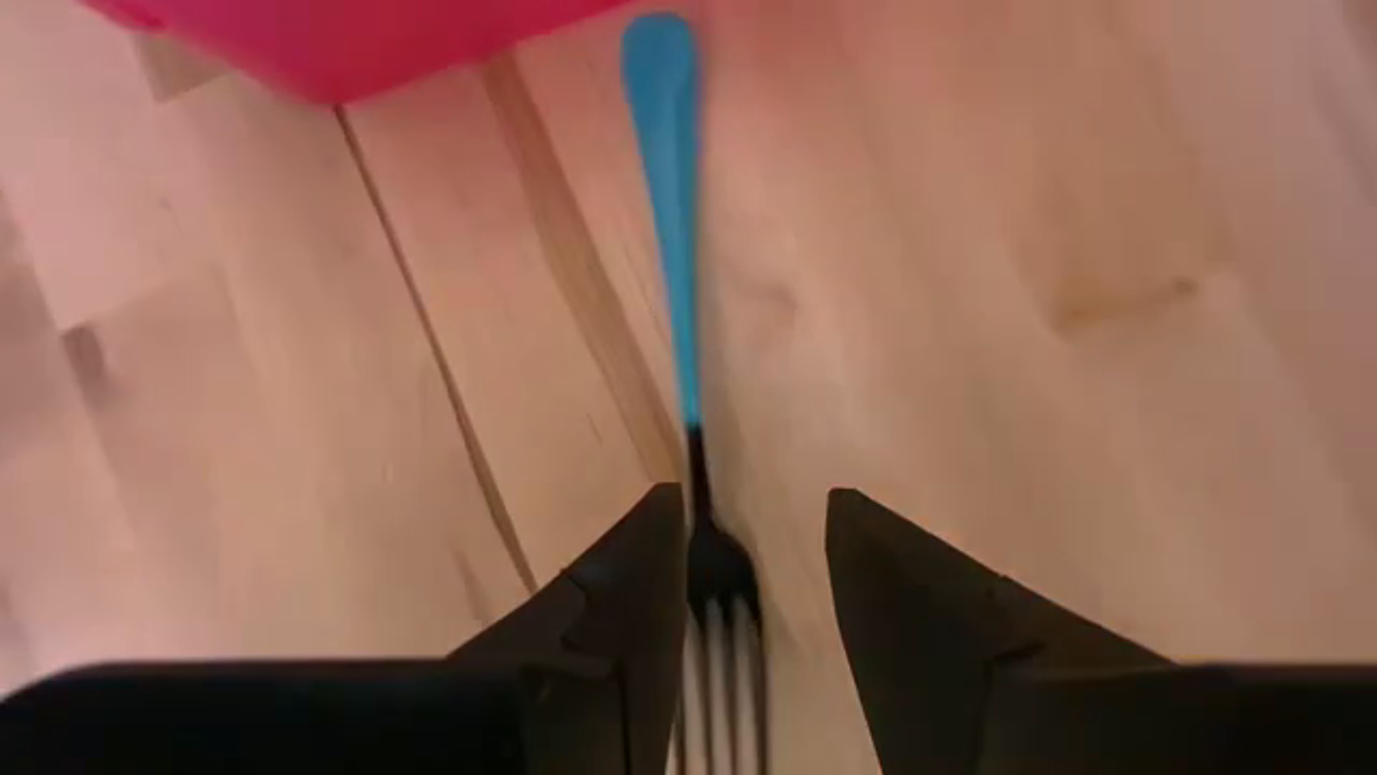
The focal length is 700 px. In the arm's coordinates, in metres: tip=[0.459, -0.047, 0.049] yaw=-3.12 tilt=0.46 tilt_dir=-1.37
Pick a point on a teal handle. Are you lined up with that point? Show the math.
Teal handle: at (661, 74)
Spot straight below the gripper: (759, 499)
Gap right in the image ≈ -0.022 m
Gap up in the image ≈ 0.100 m
Image right, in the arm's axes = (cos(yaw), sin(yaw)) = (cos(-3.12), sin(-3.12)) = (-1.000, -0.022)
Image up, in the arm's axes = (-sin(yaw), cos(yaw)) = (0.022, -1.000)
Move = gap right * image right + gap up * image up = -0.022 * (-1.000, -0.022) + 0.100 * (0.022, -1.000) = (0.024, -0.100) m
Goal = tip + move = (0.459, -0.047) + (0.024, -0.100) = (0.483, -0.147) m
Distance to move = sqrt(0.024^2 + (-0.100)^2) = 0.103 m
Lined up (within 0.02 m)? 0.103 >= 0.02, so no
